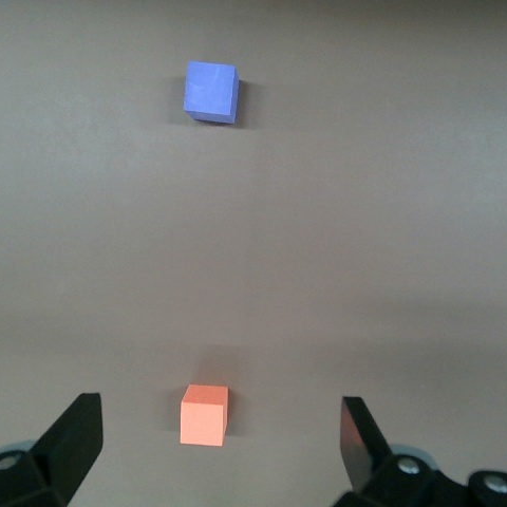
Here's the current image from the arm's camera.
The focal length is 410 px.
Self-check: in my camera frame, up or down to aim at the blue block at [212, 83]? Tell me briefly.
That's a move up.
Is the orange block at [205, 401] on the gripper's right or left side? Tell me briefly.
It's left for the orange block at [205, 401].
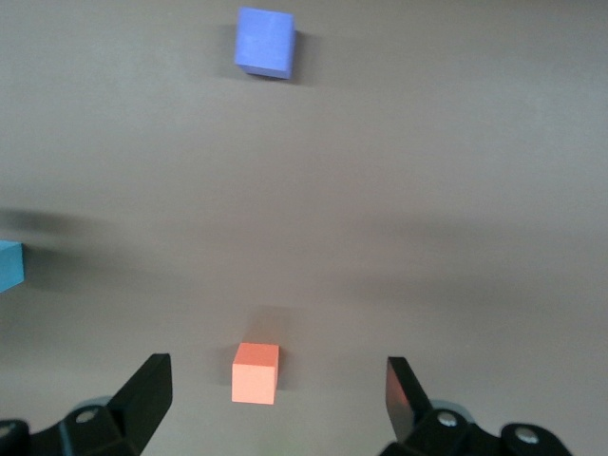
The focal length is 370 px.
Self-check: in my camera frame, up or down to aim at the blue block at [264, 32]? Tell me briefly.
That's a move up.
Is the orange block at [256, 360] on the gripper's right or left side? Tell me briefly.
It's left for the orange block at [256, 360].
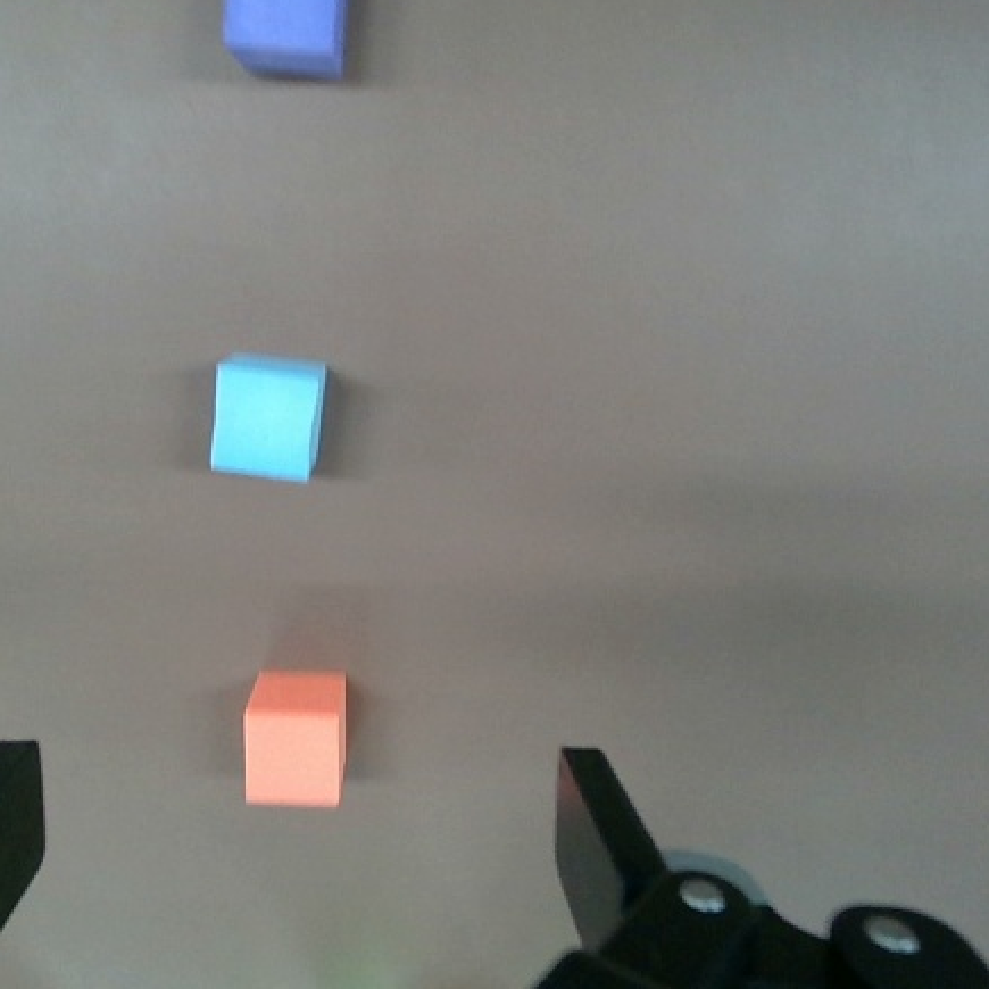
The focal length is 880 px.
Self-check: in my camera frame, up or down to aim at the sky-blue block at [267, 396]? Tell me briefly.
That's a move up.
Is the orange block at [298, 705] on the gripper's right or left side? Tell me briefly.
It's left for the orange block at [298, 705].
